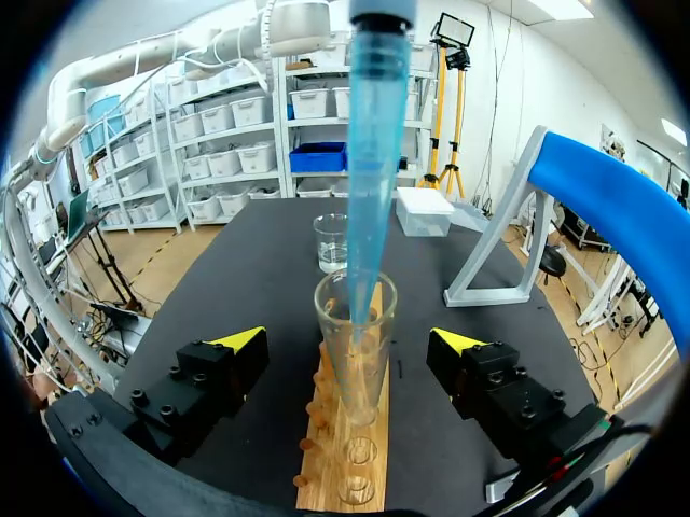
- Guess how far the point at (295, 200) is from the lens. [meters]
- ~0.643 m
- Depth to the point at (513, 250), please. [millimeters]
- ~1767 mm
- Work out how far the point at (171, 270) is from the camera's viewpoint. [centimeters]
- ~151.6 cm
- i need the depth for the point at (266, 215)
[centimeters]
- ~56.1 cm
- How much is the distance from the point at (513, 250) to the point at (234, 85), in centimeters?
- ~285.7 cm
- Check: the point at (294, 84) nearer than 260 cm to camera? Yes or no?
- yes
